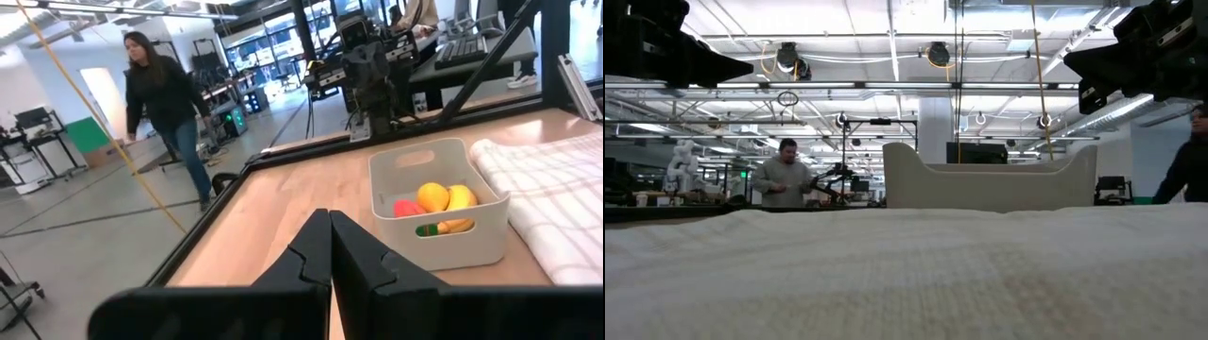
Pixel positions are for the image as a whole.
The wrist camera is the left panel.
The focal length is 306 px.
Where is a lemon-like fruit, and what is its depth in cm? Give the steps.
Position in the image: (433, 197)
Endpoints: (417, 197), (449, 197)
Apparent size = 449 - 417 = 32 px
Physical size ≈ 4.2 cm
Depth = focal length × physical size / apparent size = 306 × 4.2 / 32 = 40.2 cm
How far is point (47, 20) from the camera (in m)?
4.566
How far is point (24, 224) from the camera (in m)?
4.049
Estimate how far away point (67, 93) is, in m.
5.239
